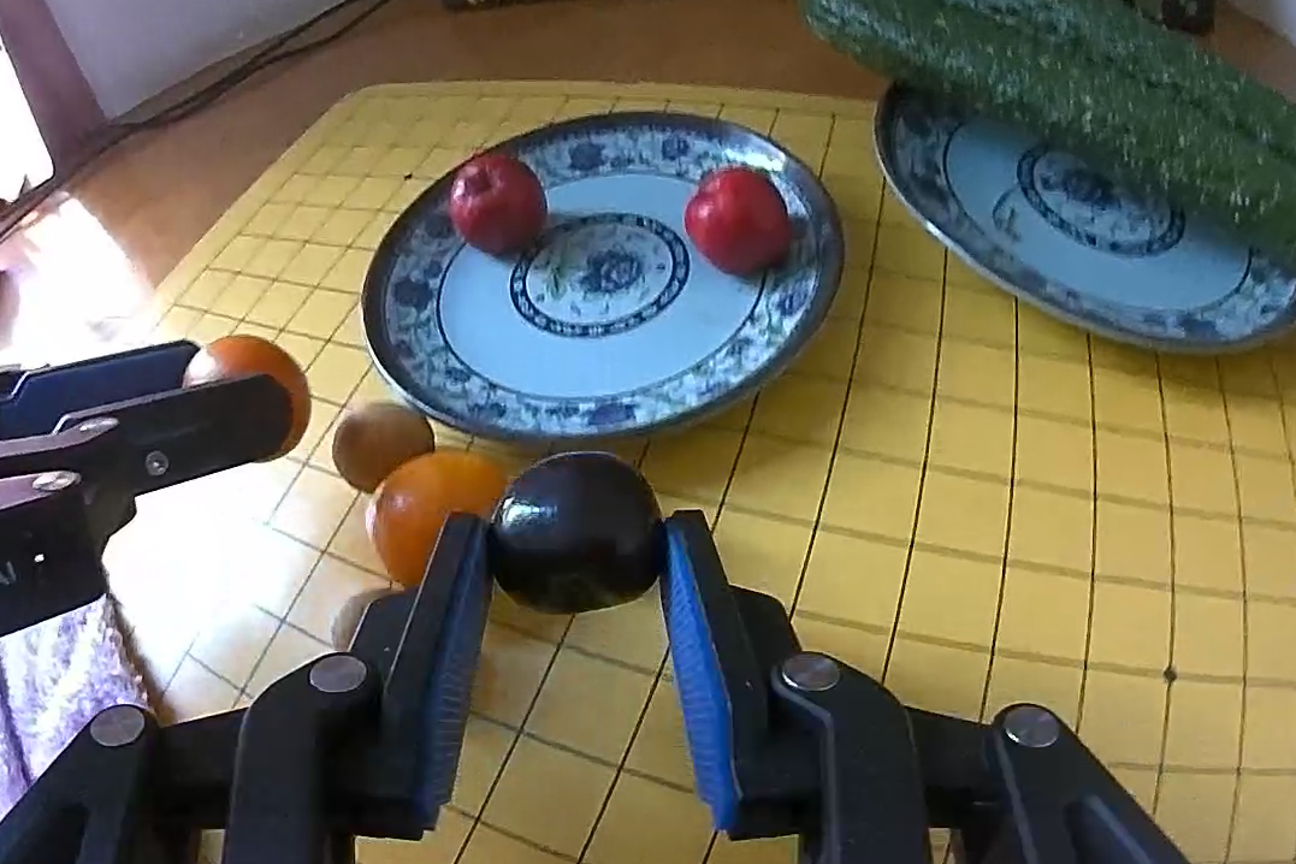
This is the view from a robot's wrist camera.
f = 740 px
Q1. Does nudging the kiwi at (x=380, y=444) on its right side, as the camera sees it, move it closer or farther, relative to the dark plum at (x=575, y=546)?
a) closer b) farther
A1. b)

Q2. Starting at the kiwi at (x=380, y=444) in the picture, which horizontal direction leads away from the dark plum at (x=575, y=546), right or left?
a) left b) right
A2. a)

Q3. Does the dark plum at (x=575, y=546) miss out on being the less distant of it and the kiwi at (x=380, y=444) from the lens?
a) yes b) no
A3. b)

